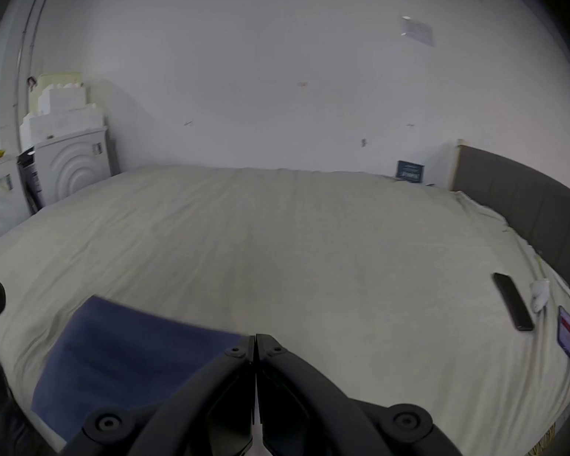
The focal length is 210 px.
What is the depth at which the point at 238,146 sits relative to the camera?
1.101m

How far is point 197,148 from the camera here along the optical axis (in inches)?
43.78

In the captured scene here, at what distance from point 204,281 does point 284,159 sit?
96.6cm

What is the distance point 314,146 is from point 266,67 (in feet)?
1.663

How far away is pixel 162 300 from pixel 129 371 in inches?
4.89

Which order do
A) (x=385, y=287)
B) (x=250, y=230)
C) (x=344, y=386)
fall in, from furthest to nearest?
(x=250, y=230) → (x=385, y=287) → (x=344, y=386)

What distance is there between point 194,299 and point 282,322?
4.66 inches

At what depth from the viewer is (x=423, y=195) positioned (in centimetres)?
77.5

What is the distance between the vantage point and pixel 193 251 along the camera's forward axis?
1.106ft

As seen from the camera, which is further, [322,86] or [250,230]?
[322,86]

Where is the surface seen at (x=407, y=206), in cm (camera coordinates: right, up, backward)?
(40.4, 7.5, -62.4)

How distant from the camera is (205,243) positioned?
1.193 feet

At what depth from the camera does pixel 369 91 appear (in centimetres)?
92.5

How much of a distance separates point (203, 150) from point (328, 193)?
0.833 metres

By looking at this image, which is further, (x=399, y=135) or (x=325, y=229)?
(x=399, y=135)

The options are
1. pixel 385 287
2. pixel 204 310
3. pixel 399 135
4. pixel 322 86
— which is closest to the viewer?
pixel 204 310

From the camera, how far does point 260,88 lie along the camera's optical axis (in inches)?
37.73

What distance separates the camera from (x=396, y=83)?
882 mm

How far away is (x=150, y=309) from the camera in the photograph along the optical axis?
8.60 inches

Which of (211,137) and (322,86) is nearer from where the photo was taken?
(322,86)

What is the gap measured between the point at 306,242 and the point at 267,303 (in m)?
0.168

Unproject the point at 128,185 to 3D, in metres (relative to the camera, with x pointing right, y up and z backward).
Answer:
(-0.644, 0.192, -0.703)

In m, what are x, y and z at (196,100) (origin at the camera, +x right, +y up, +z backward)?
(-0.475, 0.737, -0.988)
